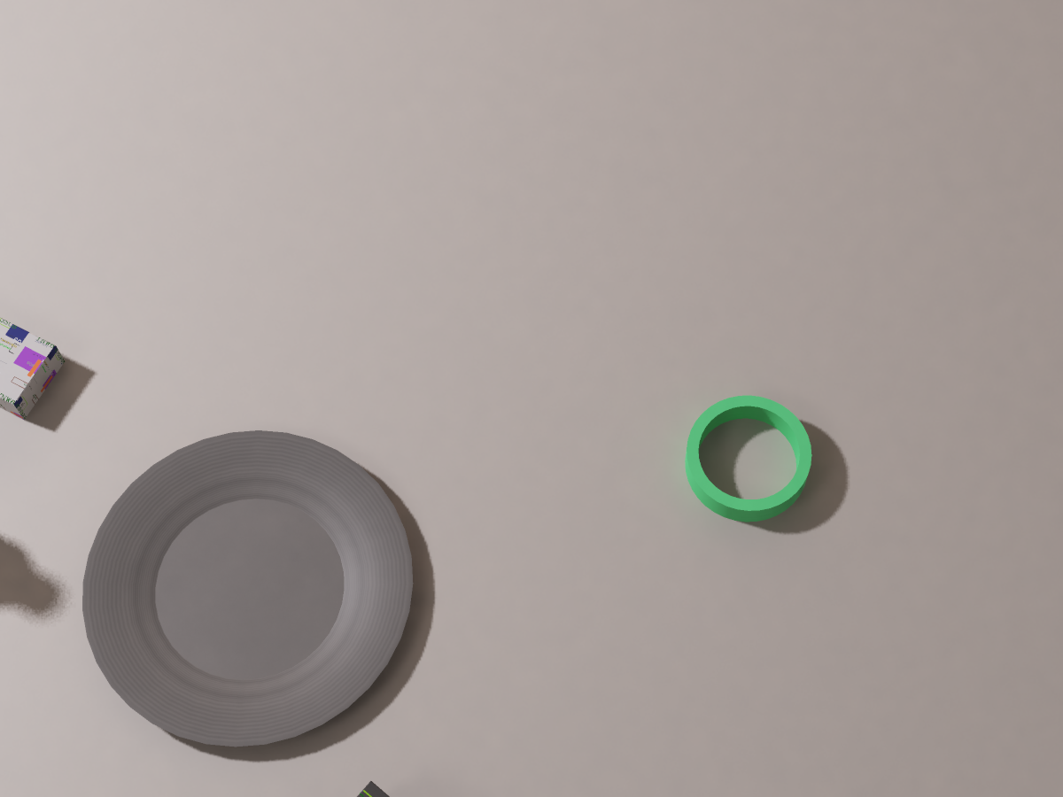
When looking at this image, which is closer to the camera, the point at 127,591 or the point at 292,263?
the point at 127,591

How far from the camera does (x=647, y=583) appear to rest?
1.43 metres

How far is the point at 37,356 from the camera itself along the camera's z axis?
148.3 centimetres

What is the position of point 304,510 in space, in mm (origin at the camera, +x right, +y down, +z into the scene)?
(-172, 85, 1454)

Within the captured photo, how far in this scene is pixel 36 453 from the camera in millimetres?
1482

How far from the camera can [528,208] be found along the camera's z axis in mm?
1560

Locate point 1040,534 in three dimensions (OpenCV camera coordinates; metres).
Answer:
(0.381, 0.102, 1.439)

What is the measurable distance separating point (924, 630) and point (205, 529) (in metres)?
0.54

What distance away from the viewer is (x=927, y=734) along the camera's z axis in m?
1.38

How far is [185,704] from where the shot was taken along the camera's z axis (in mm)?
1388

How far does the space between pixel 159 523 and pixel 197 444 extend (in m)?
0.07

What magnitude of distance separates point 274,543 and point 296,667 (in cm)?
9.9

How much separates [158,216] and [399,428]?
0.28 m

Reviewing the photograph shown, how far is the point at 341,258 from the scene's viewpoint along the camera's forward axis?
1.55 meters

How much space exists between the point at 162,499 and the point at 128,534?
37mm

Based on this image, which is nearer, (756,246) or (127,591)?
(127,591)

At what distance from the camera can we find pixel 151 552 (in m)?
1.44

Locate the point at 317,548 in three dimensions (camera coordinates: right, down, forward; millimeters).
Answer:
(-161, 113, 1442)

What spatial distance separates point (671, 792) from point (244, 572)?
0.35 meters

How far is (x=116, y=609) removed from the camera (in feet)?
4.65
